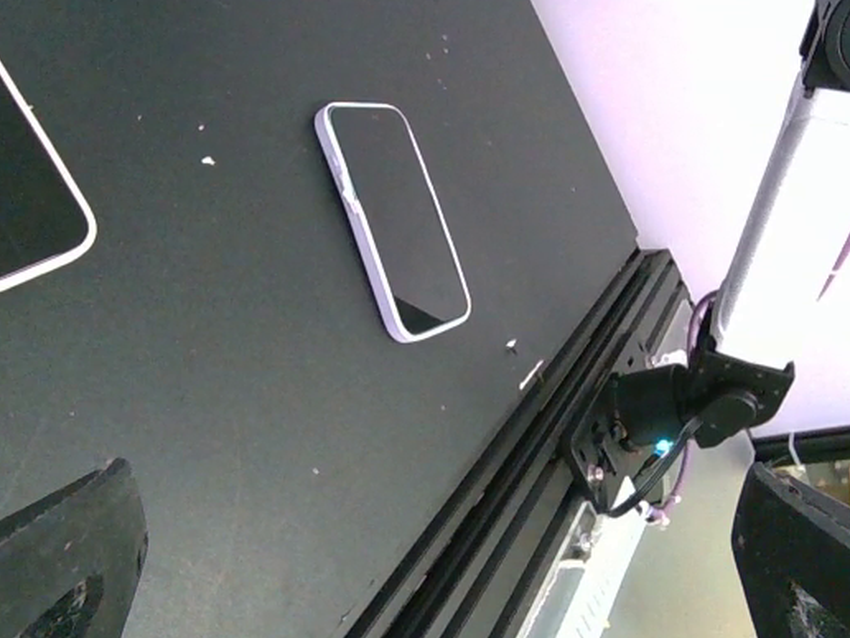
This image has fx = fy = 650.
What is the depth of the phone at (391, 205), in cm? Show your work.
Actual size ≈ 15.3 cm
Edges: (355, 102), (436, 334)
Size in pixels = √((436 − 355)² + (334 − 102)²) = 246 px
Distance from the camera = focal length × actual size ÷ size in pixels = 650 × 15.3 ÷ 246 = 40.4 cm
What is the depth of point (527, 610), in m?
0.406
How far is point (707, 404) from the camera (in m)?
0.468
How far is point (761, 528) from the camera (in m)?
0.087
